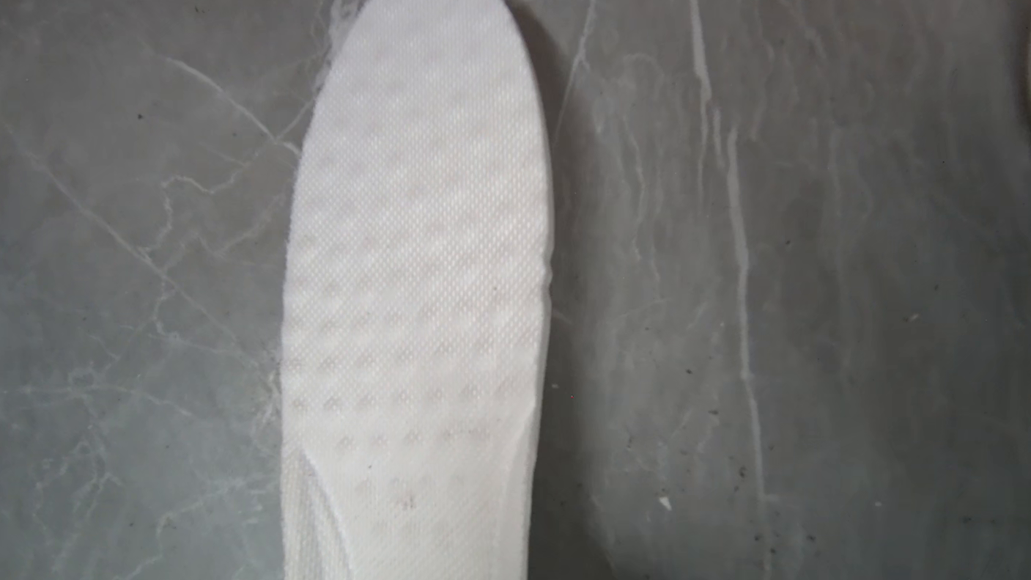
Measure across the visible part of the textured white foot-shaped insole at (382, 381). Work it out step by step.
Physical size ≈ 6.5 cm
Opposite edges: (282, 379), (541, 386)
Size in the image = √((541 - 282)² + (386 - 379)²) = 259 px
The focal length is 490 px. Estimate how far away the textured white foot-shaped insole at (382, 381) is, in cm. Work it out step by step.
Distance from the camera = focal length · physical size / size in the image = 490 · 6.5 / 259 = 12.3 cm
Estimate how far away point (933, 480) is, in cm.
11.2
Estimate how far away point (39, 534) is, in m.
0.13
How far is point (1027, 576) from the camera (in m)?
0.11
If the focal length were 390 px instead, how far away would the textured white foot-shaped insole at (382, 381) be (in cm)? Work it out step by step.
Distance from the camera = focal length · physical size / size in the image = 390 · 6.5 / 259 = 9.8 cm
